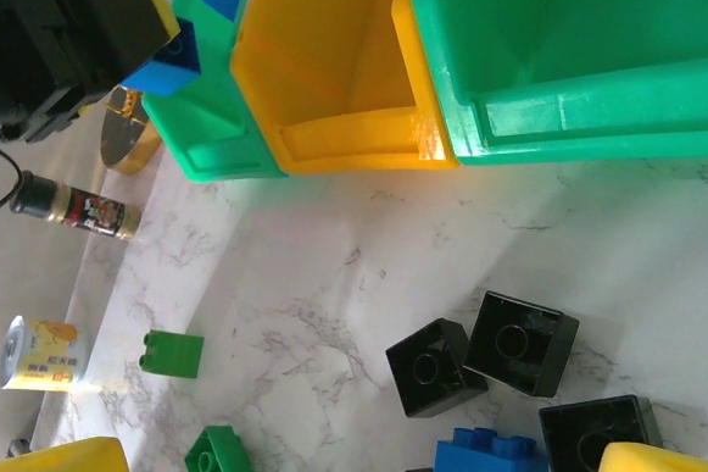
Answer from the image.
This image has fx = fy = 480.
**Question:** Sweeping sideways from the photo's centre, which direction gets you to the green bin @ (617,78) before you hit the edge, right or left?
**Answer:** Right.

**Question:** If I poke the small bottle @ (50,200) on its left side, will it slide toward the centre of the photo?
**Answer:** Yes.

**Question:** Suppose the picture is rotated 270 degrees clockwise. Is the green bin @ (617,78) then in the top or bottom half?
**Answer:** Top.

